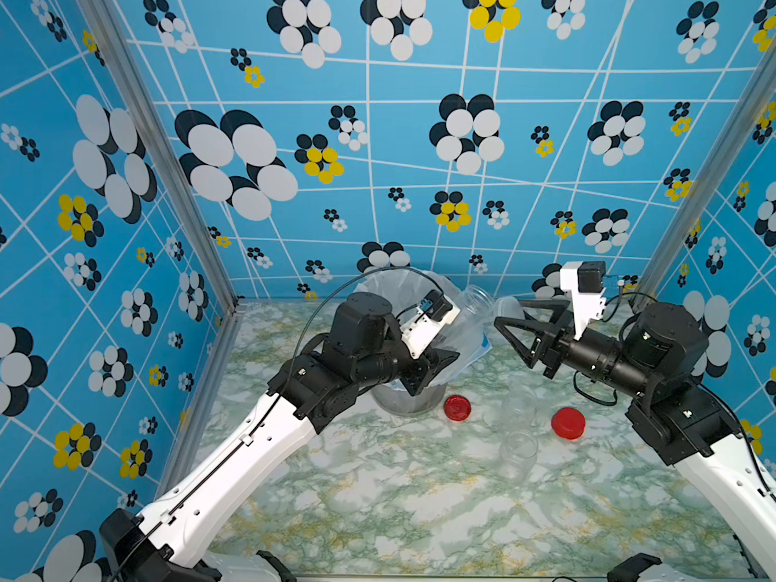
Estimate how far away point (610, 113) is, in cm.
86.9
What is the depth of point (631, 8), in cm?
74.0
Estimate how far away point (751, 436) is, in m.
0.86
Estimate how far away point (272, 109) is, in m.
0.87
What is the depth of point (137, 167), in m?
0.86
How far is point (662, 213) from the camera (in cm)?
103.8
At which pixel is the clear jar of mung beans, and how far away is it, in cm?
(522, 417), 100.9 cm
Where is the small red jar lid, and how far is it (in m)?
(457, 408), 1.011 m
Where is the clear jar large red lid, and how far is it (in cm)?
(515, 464), 92.8 cm
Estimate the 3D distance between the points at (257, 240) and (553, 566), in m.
1.00
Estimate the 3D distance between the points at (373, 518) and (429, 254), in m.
0.67
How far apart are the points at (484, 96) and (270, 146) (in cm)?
46.0
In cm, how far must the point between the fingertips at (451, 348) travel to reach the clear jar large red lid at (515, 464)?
39.6
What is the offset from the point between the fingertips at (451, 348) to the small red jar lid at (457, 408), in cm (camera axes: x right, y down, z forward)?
4.9, 14.9, 33.6
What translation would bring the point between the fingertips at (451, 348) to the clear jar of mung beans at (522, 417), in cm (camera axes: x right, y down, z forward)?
20.2, 16.9, 33.3
